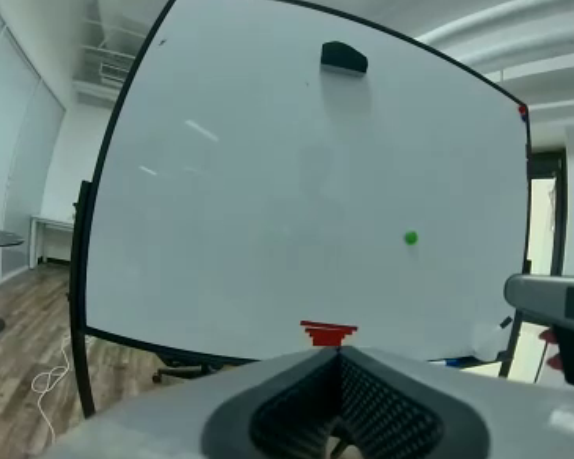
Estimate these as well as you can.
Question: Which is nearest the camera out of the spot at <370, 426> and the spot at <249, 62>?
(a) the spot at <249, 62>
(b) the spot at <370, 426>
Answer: b

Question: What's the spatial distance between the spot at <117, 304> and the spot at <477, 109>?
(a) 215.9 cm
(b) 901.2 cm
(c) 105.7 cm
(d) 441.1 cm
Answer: c

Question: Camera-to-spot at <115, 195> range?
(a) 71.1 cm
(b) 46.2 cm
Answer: b

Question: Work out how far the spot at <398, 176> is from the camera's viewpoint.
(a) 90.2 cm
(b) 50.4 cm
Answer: b

